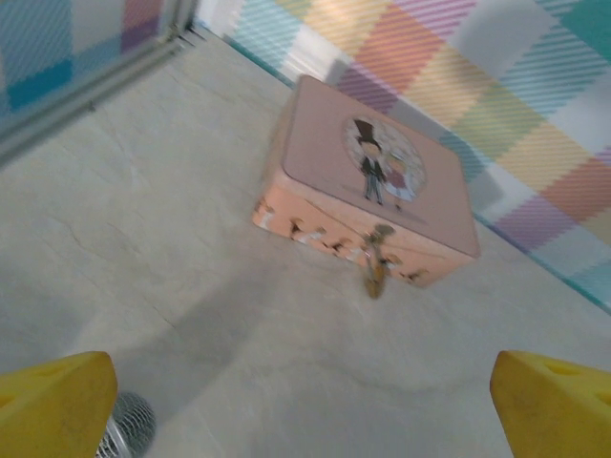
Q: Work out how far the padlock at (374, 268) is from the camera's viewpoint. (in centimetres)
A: 41.9 centimetres
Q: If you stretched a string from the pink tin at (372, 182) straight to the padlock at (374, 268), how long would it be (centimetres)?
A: 9.7 centimetres
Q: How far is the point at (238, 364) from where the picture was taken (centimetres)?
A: 31.9 centimetres
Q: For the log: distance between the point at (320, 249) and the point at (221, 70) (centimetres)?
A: 29.1 centimetres
